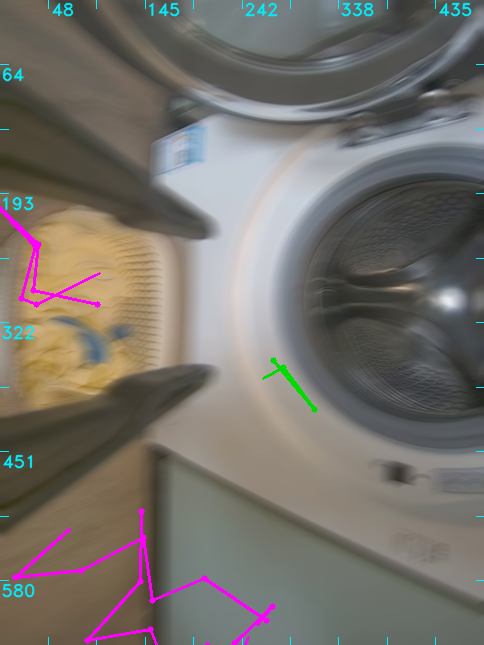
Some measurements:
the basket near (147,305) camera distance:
574 mm
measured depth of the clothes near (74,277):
479 mm
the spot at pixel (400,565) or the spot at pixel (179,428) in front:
the spot at pixel (400,565)
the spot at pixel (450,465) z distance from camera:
343 mm
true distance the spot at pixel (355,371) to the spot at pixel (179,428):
338 mm
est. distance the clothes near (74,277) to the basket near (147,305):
129 mm
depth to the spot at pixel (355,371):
432 mm
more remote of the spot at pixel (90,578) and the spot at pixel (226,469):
the spot at pixel (90,578)
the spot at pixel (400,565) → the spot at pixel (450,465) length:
128 mm
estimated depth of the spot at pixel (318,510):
429 mm
